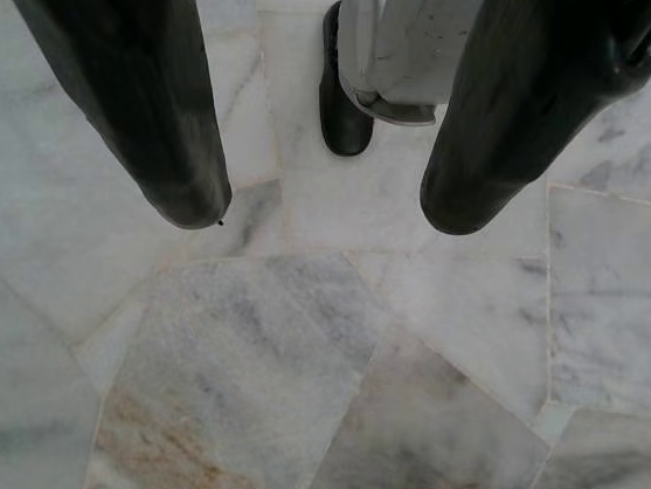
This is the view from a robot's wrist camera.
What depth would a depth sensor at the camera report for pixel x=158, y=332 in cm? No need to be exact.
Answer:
63
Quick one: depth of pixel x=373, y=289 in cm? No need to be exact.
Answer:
65
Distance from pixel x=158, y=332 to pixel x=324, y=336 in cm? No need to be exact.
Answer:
23
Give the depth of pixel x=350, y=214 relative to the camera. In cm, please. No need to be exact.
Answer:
63
